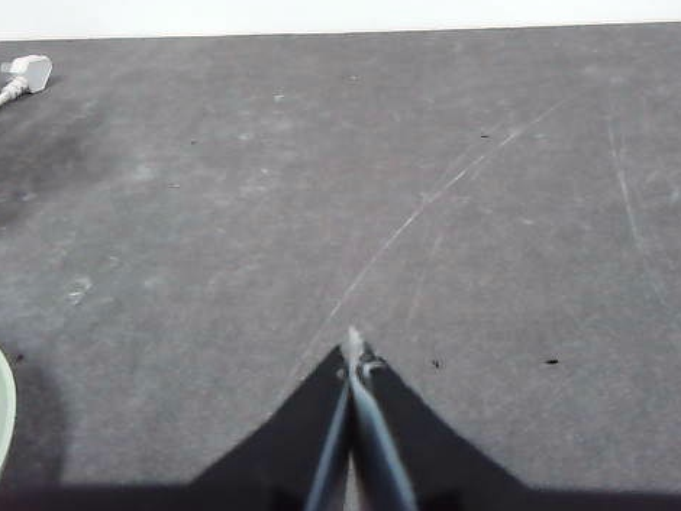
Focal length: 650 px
(1) What depth would a depth sensor at the camera report for the plug at (x=25, y=77) (cm)? Round it. Tell me briefly.
Solution: The estimated depth of the plug at (x=25, y=77) from the camera is 61 cm.
(2) What depth would a depth sensor at the camera report for the spot at pixel (x=602, y=129) (cm)? Round it. Tell me briefly.
Solution: The estimated depth of the spot at pixel (x=602, y=129) from the camera is 50 cm.
(3) What depth would a depth sensor at the camera report for the spot at pixel (x=344, y=443) (cm)? Round it. Tell me briefly.
Solution: The estimated depth of the spot at pixel (x=344, y=443) from the camera is 11 cm.
(4) What depth would a depth sensor at the camera report for the spot at pixel (x=19, y=336) (cm)? Round it. Tell me briefly.
Solution: The estimated depth of the spot at pixel (x=19, y=336) from the camera is 33 cm.
